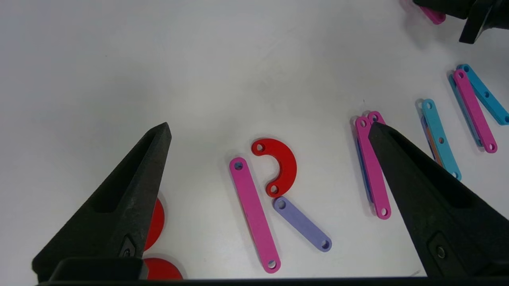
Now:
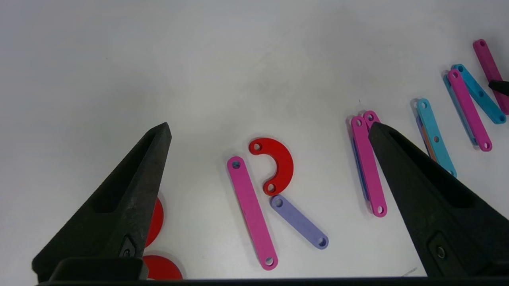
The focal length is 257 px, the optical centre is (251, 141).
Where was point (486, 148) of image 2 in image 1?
[491, 150]
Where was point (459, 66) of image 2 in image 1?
[465, 67]
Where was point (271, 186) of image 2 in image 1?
[274, 187]
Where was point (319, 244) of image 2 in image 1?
[322, 247]
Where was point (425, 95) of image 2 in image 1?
[430, 95]
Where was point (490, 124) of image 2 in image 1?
[496, 126]
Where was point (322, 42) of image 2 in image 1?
[326, 41]
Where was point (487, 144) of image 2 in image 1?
[492, 145]
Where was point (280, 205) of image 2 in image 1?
[283, 207]
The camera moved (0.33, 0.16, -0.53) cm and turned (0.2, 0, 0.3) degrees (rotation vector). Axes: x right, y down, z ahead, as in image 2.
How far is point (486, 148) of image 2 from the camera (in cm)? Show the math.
In image 1: (491, 150)
Lens distortion: small
Without the rotation = (491, 150) rotated by (-0.2, 0, -0.3) degrees = (491, 150)
Shift in x = 491 - 486 = 5 px, too small to triangulate
Depth ≈ 36.7 cm
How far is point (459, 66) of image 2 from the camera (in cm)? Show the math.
In image 1: (465, 67)
Lens distortion: small
Without the rotation = (465, 67) rotated by (-0.2, 0, -0.3) degrees = (464, 67)
Shift in x = 464 - 459 = 5 px, too small to triangulate
Depth ≈ 38.7 cm
